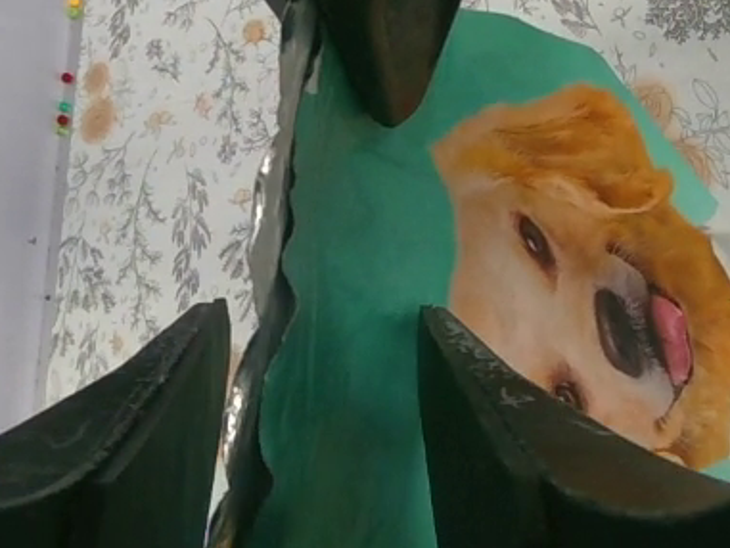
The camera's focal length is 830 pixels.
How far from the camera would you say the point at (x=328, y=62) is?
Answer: 119mm.
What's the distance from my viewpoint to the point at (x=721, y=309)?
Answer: The camera is 229mm from the point at (x=721, y=309).
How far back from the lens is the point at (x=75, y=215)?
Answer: It's roughly 664mm from the lens.
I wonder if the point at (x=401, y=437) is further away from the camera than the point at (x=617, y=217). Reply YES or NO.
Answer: NO
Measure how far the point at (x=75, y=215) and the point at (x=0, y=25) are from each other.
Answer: About 178mm.
